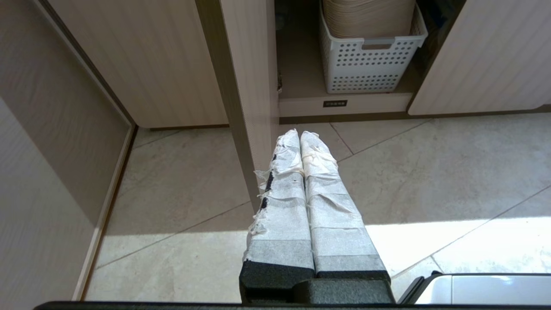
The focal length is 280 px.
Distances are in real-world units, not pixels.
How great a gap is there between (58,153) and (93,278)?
323mm

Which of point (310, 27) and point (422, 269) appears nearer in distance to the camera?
point (422, 269)

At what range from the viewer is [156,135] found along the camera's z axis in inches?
36.20

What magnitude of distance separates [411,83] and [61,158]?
0.994 meters

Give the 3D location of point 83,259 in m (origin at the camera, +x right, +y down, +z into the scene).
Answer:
(-0.473, 0.247, 0.674)

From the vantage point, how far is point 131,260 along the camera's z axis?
2.314ft

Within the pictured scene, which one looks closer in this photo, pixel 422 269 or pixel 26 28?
pixel 26 28

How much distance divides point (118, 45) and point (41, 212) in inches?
15.59

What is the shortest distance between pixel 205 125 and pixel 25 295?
593 mm

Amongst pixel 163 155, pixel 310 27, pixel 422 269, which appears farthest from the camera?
pixel 310 27

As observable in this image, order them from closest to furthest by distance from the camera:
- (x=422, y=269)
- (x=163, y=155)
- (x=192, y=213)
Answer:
(x=422, y=269) < (x=192, y=213) < (x=163, y=155)

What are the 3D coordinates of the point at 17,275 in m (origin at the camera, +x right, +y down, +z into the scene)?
(-0.478, 0.216, 0.508)

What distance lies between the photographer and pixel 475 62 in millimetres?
698

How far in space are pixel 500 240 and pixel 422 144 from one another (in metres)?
0.323

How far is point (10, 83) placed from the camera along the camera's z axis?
51.0cm

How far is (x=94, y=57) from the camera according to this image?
2.170ft

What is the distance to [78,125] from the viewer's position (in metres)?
0.676

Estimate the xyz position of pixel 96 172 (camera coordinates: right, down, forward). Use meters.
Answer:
(-0.479, 0.035, 0.735)

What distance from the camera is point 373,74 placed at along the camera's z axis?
82.1 centimetres

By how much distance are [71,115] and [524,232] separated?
1.166 m

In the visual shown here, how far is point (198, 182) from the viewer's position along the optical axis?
2.687 feet

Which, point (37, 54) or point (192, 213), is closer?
point (37, 54)

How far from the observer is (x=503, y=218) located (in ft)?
2.382
